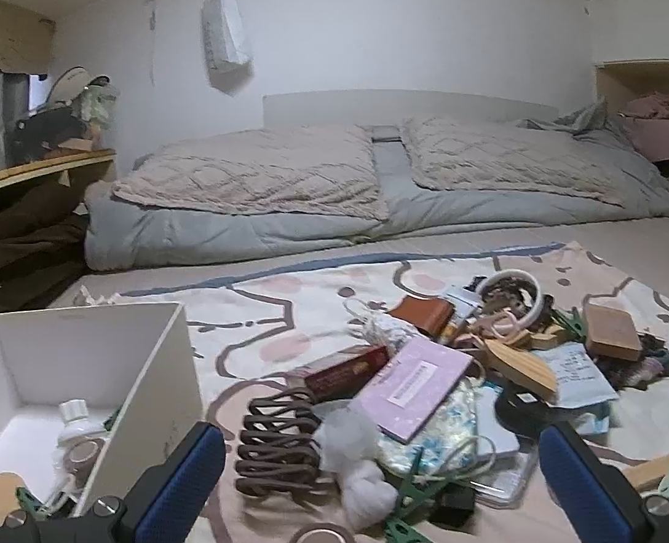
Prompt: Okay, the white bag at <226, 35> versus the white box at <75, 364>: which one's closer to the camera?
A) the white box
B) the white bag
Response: A)

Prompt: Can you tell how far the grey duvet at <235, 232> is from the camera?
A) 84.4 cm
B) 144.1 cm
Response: A)

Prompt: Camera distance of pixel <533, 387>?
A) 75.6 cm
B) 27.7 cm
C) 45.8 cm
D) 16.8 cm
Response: B)

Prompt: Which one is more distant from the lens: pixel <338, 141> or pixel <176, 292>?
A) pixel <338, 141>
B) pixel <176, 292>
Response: A)

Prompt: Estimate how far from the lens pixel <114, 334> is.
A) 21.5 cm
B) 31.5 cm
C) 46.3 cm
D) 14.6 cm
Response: B)

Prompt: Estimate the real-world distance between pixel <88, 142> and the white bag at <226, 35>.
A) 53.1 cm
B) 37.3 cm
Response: A)

